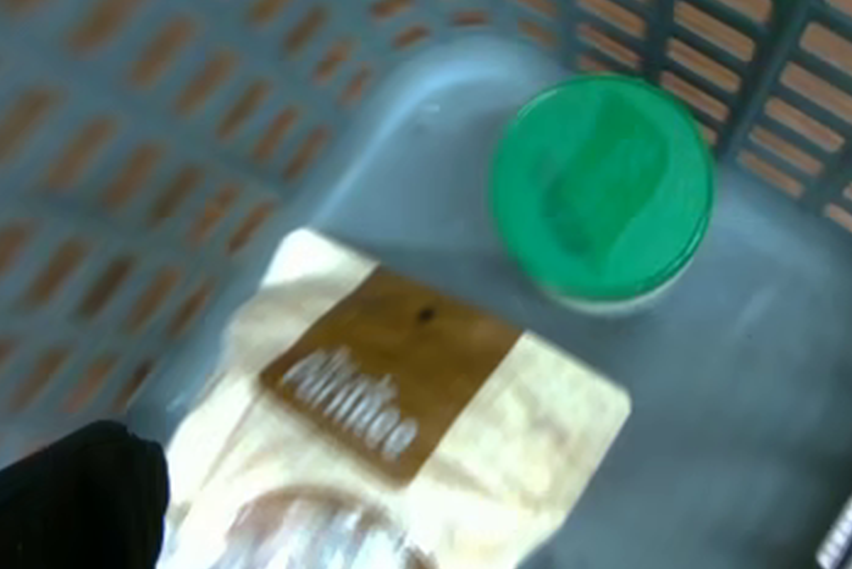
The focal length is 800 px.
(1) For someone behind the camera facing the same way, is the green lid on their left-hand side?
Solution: no
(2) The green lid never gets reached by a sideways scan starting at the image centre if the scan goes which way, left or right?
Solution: left
